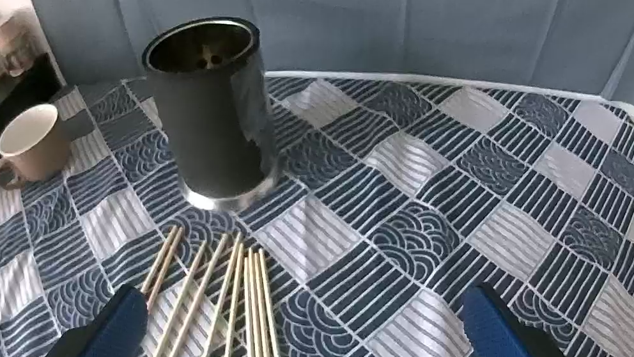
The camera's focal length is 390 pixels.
The width of the tall black cylindrical holder at (211, 123) is 0.103 m.
Straight-line distance, the tall black cylindrical holder at (211, 123) to the blue patterned tablecloth at (461, 237): 0.262 m.
At full length, the tall black cylindrical holder at (211, 123) measures close to 0.201 m.
